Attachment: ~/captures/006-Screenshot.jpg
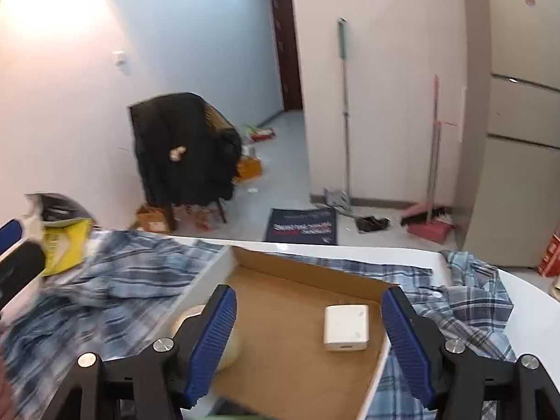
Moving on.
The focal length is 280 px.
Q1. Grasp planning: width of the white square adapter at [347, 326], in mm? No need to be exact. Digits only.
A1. 49

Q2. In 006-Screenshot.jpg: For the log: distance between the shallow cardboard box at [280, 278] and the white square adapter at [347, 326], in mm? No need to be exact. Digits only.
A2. 125

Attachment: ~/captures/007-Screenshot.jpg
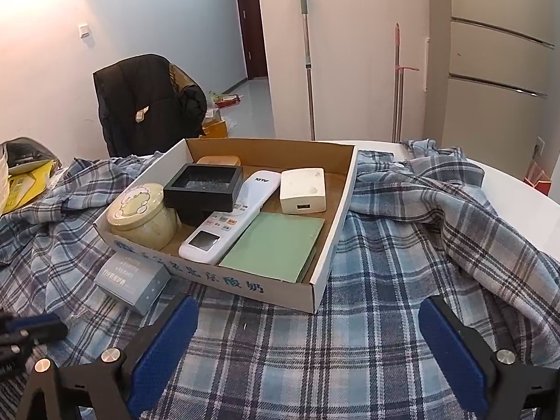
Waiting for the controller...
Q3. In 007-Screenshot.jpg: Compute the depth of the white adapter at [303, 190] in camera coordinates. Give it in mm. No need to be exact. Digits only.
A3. 272

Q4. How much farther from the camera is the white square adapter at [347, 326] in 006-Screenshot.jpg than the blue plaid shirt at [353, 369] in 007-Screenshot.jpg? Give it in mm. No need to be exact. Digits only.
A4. 122

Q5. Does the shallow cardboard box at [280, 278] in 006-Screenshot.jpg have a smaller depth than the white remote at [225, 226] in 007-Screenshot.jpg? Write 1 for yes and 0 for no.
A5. 0

